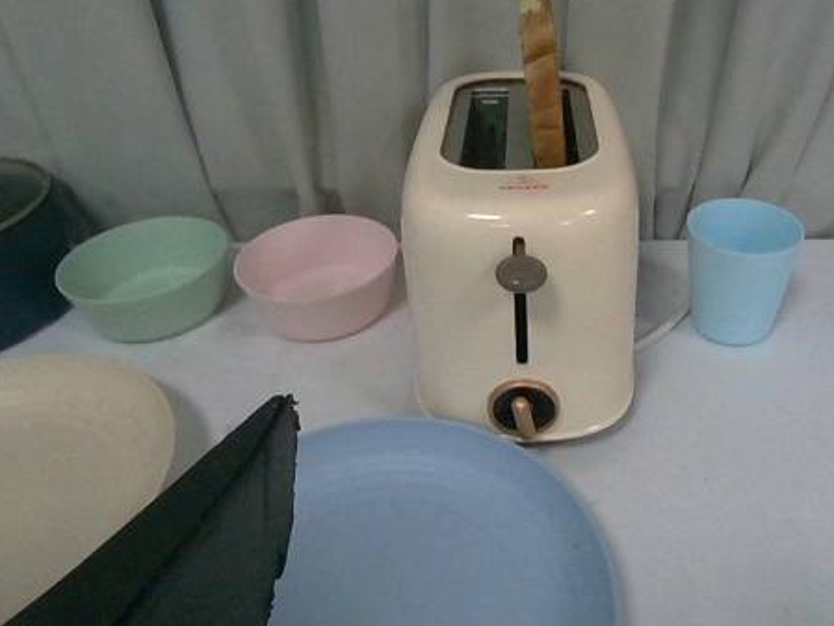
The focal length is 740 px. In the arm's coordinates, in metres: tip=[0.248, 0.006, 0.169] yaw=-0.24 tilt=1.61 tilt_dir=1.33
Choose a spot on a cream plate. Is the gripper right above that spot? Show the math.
Cream plate: at (39, 452)
Spot straight below the gripper: below the picture
Error right in the picture ≈ -0.292 m
Error up in the picture ≈ 0.242 m
Picture right, in the arm's axes = (cos(yaw), sin(yaw)) = (cos(-0.24), sin(-0.24)) = (0.971, -0.238)
Picture up, in the arm's axes = (-sin(yaw), cos(yaw)) = (0.238, 0.971)
Move = error right × picture right + error up × picture up = -0.292 × (0.971, -0.238) + 0.242 × (0.238, 0.971) = (-0.226, 0.304) m
Target = tip + move = (0.248, 0.006) + (-0.226, 0.304) = (0.022, 0.310) m
Length of the move = √((-0.226)² + 0.304²) = 0.379 m
Lined up (within 0.02 m)? 0.379 ≥ 0.02, so no
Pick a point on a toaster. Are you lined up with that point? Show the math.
Toaster: at (519, 251)
Spot straight below the gripper: below the picture
Error right in the picture ≈ -0.008 m
Error up in the picture ≈ 0.233 m
Picture right, in the arm's axes = (cos(yaw), sin(yaw)) = (cos(-0.24), sin(-0.24)) = (0.971, -0.238)
Picture up, in the arm's axes = (-sin(yaw), cos(yaw)) = (0.238, 0.971)
Move = error right × picture right + error up × picture up = -0.008 × (0.971, -0.238) + 0.233 × (0.238, 0.971) = (0.048, 0.228) m
Target = tip + move = (0.248, 0.006) + (0.048, 0.228) = (0.296, 0.234) m
Length of the move = √(0.048² + 0.228²) = 0.233 m
Lined up (within 0.02 m)? 0.233 ≥ 0.02, so no
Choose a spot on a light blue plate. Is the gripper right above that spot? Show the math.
Light blue plate: at (444, 554)
Spot straight below the gripper: below the picture
Error right in the picture ≈ -0.049 m
Error up in the picture ≈ 0.173 m
Picture right, in the arm's axes = (cos(yaw), sin(yaw)) = (cos(-0.24), sin(-0.24)) = (0.971, -0.238)
Picture up, in the arm's axes = (-sin(yaw), cos(yaw)) = (0.238, 0.971)
Move = error right × picture right + error up × picture up = -0.049 × (0.971, -0.238) + 0.173 × (0.238, 0.971) = (-0.006, 0.180) m
Target = tip + move = (0.248, 0.006) + (-0.006, 0.180) = (0.242, 0.186) m
Length of the move = √((-0.006)² + 0.180²) = 0.180 m
Lined up (within 0.02 m)? 0.180 ≥ 0.02, so no
